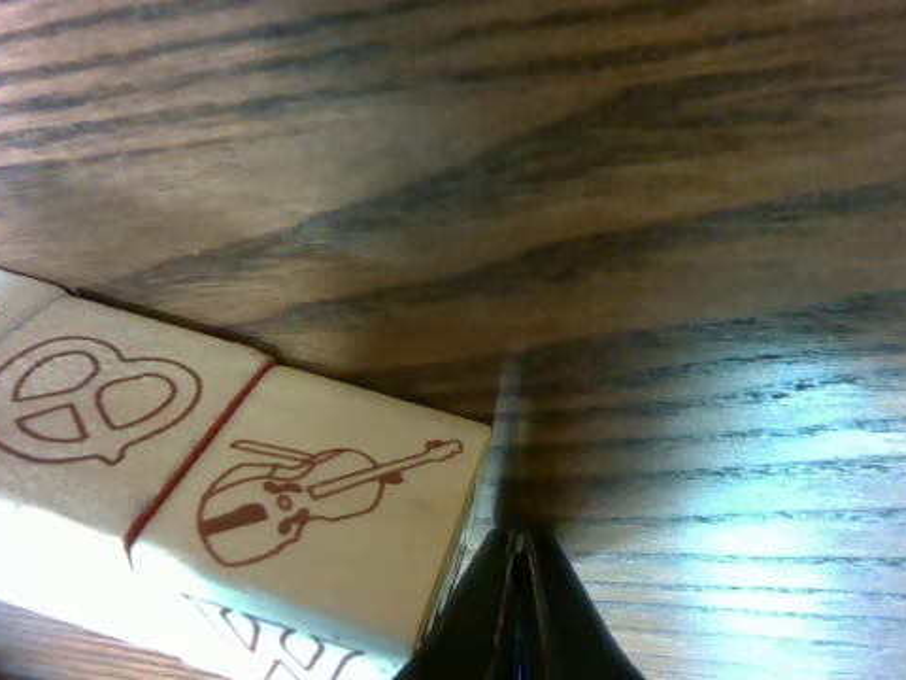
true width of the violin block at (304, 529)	3.1 centimetres
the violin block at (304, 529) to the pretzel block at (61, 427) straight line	3.0 centimetres
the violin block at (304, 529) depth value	6.4 centimetres
